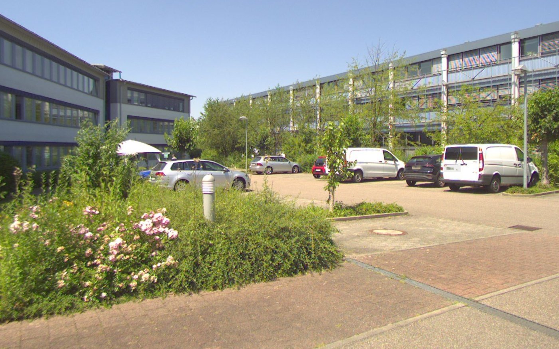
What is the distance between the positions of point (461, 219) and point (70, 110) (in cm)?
3292

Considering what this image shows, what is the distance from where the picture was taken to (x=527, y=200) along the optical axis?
42.1 ft

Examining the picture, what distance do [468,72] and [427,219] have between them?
2814 centimetres

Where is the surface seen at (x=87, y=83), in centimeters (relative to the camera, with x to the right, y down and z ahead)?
(-1822, -833, 3679)

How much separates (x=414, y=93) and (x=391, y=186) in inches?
870

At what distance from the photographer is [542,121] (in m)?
15.5

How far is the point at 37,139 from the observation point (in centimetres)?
2760

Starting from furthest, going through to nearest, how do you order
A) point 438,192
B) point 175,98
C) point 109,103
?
point 175,98, point 109,103, point 438,192

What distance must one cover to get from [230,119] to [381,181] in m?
30.8

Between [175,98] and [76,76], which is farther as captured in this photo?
[175,98]

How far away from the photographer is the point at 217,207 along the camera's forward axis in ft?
21.3

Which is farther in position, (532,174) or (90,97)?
(90,97)

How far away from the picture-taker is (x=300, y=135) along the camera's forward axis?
36.7m

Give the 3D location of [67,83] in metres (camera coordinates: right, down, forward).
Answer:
(-18.07, -7.50, 32.99)

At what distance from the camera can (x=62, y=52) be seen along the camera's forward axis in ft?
102

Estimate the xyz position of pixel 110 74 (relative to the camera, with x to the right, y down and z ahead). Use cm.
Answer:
(-1770, -1006, 4047)

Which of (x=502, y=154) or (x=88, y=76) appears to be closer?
(x=502, y=154)

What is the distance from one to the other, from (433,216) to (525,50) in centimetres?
2995

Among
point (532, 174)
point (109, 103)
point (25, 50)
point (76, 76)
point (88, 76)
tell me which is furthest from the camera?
point (109, 103)

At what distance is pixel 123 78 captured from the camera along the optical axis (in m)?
43.5

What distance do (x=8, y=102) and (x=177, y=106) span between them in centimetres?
3117

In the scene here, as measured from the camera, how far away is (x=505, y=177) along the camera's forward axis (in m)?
15.9

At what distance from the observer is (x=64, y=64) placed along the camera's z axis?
3198 cm
